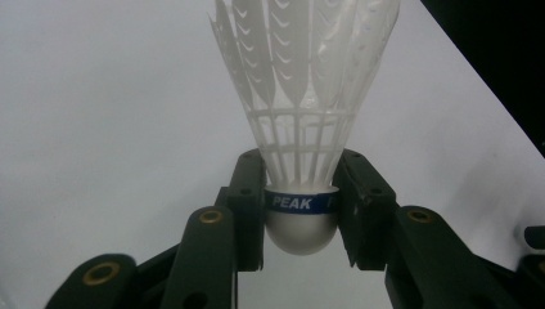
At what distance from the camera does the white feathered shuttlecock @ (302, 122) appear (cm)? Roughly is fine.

8 cm

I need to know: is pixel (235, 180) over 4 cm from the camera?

Yes

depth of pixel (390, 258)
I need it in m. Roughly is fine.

0.07 m

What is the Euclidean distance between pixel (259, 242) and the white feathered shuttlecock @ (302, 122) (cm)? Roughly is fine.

4 cm

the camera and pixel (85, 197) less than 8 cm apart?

No

